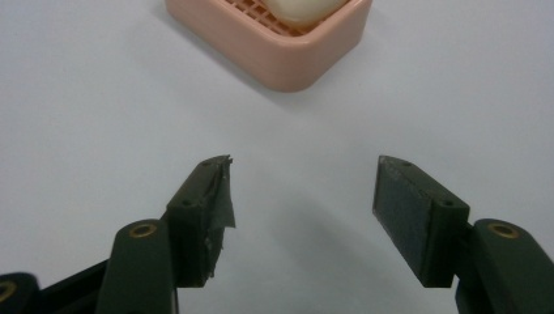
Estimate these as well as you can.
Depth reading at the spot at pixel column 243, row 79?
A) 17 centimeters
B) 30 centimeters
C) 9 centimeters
A
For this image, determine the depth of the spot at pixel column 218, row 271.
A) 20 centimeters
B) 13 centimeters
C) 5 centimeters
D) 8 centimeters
B
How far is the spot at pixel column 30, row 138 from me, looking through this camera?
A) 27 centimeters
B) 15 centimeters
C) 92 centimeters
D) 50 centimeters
B
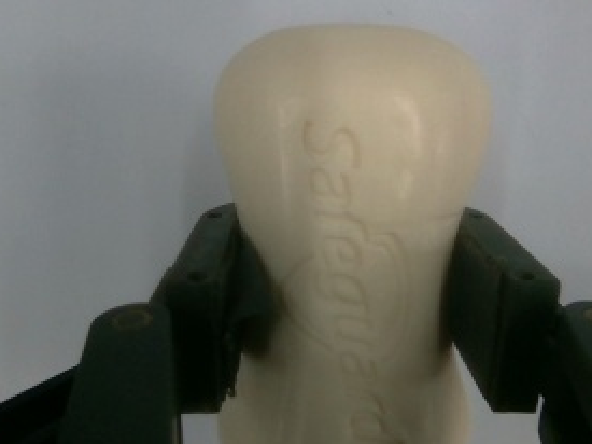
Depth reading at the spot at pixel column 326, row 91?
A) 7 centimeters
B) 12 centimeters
A
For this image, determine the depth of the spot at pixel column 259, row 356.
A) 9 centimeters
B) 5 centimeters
A
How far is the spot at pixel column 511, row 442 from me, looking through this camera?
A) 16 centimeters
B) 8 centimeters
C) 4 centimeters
A
